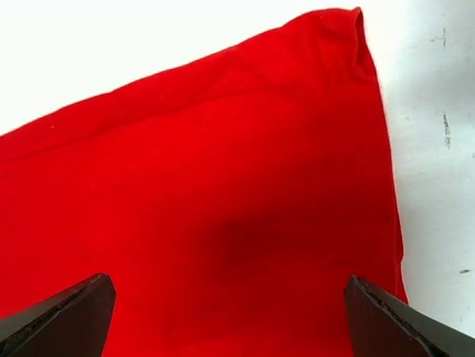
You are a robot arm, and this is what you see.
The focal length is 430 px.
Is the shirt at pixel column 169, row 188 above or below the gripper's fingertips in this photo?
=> Above.
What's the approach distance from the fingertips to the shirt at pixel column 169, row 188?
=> ~7.3 centimetres.
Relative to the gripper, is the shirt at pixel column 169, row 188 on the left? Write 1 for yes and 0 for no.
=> 1
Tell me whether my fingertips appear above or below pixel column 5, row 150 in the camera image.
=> Below.
